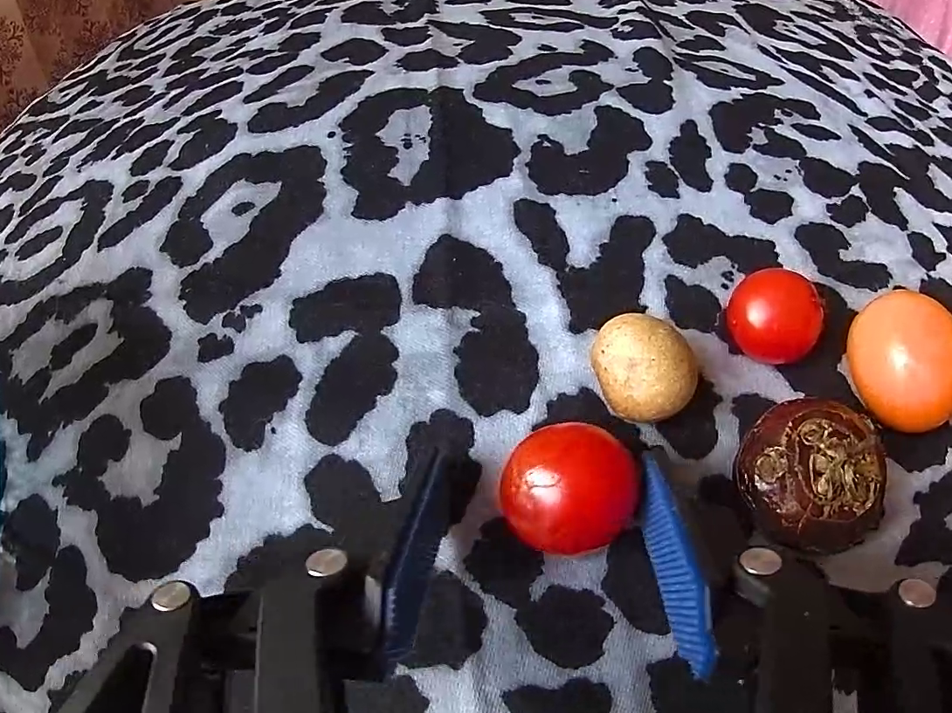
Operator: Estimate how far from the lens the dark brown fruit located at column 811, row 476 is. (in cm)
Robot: 10.8cm
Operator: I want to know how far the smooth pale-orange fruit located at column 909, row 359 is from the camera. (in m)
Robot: 0.118m
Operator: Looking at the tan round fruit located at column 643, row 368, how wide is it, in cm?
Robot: 2.4cm
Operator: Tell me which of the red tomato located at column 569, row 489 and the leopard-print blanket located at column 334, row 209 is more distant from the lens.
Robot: the leopard-print blanket
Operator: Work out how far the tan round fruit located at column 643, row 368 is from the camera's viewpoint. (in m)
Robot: 0.125m
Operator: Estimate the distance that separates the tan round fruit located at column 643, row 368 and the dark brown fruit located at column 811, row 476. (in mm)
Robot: 48mm
